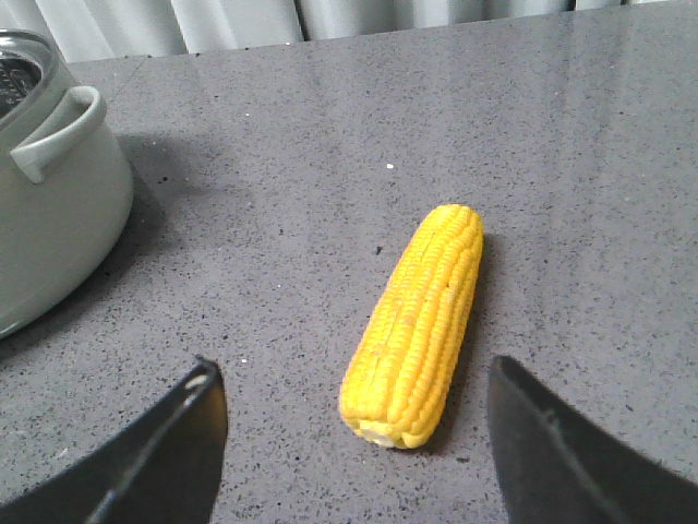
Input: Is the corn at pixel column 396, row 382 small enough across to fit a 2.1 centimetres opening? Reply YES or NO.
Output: NO.
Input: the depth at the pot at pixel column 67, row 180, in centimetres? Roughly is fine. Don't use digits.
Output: Thirty-five centimetres.
